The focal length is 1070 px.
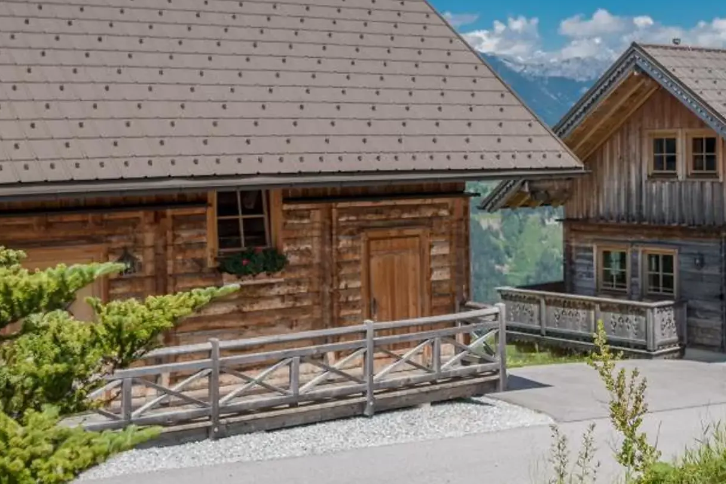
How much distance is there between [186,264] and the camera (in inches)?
700

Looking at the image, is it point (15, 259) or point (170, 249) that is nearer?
point (15, 259)

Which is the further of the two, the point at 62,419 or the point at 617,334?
the point at 617,334

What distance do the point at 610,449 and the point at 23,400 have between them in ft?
31.8

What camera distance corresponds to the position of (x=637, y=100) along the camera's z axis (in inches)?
1043

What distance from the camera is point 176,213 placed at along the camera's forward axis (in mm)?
17694

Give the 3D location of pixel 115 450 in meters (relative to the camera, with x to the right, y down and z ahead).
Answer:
(-1.43, 1.20, 6.54)

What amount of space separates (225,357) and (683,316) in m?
12.7

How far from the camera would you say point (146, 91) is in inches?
728

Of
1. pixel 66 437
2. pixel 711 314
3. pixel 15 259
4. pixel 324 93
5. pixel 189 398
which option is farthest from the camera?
pixel 711 314

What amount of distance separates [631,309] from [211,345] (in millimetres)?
12188

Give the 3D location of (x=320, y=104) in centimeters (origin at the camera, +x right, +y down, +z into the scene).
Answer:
(-76, -255, 1972)

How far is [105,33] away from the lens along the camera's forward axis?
19.3 meters

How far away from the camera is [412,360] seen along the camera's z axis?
61.7 feet

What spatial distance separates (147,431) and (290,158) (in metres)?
11.9

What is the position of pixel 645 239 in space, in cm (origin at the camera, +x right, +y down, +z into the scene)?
(705, -7, 2634)

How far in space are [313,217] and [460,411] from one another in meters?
4.18

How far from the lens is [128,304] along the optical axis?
6964 millimetres

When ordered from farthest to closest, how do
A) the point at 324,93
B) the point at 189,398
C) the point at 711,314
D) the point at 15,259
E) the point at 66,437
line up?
the point at 711,314
the point at 324,93
the point at 189,398
the point at 15,259
the point at 66,437

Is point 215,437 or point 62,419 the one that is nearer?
point 62,419

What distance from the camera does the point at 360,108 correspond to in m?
20.0

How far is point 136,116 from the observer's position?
17940 millimetres

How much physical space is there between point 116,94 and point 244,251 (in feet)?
11.1
